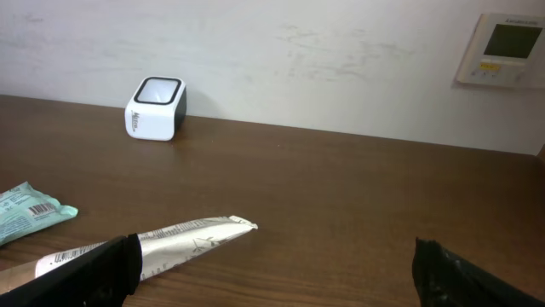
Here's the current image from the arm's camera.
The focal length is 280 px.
Query: From the camera, how far is the mint-green pouch?
Result: 11.8 inches or so.
Query: Is the mint-green pouch sitting left or right of the fingertips?
Result: It's left for the mint-green pouch.
